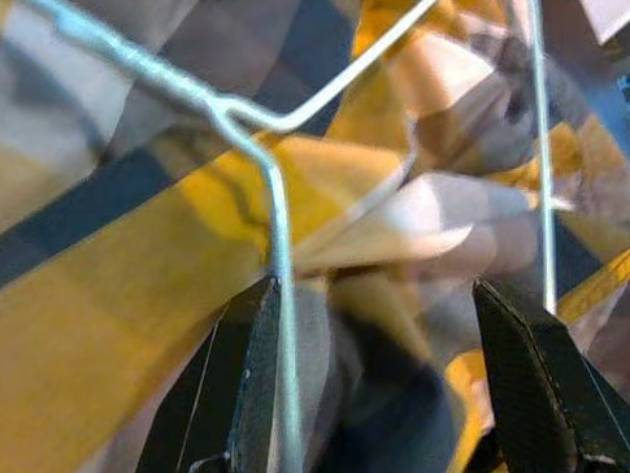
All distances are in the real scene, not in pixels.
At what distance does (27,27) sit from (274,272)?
0.226ft

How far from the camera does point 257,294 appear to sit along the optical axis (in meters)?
0.100

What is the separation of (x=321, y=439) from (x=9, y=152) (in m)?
0.086

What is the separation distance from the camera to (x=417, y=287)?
144 mm

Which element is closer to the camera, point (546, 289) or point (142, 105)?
point (142, 105)

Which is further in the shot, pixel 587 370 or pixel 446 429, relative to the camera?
pixel 446 429

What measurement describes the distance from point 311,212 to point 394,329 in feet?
0.120

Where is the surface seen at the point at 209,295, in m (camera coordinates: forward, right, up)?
(0.109, -0.022, -0.012)

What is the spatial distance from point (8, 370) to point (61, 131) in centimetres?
4.7

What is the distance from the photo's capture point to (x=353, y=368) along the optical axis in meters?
0.128

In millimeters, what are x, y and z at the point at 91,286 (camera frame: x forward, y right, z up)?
(99, -42, -9)

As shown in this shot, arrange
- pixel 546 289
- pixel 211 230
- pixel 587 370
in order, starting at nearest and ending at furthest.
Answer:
pixel 587 370 → pixel 211 230 → pixel 546 289

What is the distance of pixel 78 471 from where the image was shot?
0.295 ft

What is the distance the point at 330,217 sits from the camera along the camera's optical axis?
0.131 metres

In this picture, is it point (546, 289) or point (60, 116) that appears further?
point (546, 289)

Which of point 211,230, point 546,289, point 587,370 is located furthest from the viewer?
point 546,289

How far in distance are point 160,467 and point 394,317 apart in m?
0.078

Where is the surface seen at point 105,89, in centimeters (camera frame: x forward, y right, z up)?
(11.2, -4.4, 3.1)

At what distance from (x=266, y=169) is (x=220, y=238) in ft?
0.062

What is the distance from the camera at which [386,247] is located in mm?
137

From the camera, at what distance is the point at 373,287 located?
136mm

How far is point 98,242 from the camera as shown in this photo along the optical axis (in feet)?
0.335

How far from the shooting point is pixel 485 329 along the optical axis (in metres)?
0.104
